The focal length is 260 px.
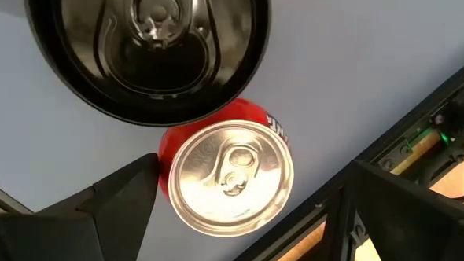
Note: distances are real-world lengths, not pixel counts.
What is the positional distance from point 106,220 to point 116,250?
0.039 feet

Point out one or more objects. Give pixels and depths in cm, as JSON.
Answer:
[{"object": "red can", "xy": [230, 177], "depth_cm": 10.6}]

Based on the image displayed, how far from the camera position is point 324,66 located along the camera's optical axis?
0.20 metres

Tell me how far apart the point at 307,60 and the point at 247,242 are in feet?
0.52

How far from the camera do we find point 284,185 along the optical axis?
0.359 ft

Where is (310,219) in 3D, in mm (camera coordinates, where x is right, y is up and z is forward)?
(67, -76, 215)

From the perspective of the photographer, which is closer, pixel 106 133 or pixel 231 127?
pixel 231 127

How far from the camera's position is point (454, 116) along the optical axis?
0.724 feet

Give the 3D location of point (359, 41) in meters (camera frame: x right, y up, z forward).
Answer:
(0.102, 0.071, 0.198)

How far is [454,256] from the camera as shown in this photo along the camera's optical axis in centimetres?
6.1

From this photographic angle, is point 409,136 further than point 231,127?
Yes

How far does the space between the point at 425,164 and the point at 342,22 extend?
0.14 meters

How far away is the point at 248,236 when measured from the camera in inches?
8.54

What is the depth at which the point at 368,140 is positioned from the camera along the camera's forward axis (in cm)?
21.6

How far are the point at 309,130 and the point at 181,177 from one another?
0.14m

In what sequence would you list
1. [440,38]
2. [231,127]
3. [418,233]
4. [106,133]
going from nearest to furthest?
[418,233], [231,127], [106,133], [440,38]

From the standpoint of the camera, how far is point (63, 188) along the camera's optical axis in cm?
18.7

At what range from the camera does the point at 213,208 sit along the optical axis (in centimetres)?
10.7
